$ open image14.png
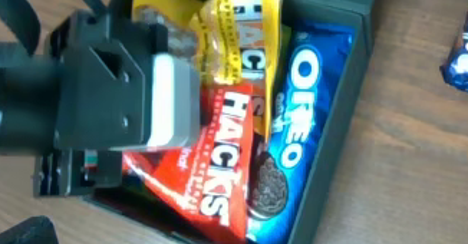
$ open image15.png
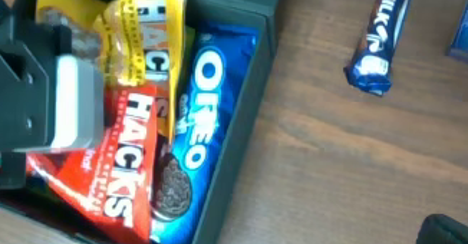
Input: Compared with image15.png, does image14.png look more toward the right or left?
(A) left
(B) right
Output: (A)
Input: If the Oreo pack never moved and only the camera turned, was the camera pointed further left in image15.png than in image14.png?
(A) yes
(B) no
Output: (B)
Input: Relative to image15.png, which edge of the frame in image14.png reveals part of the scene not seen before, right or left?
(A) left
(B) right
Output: (A)
